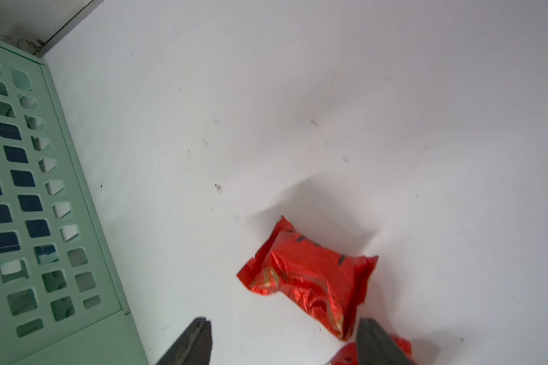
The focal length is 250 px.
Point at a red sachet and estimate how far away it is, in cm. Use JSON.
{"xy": [322, 279], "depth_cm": 13.7}
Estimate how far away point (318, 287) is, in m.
0.143
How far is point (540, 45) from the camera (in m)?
0.150
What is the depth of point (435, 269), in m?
0.161
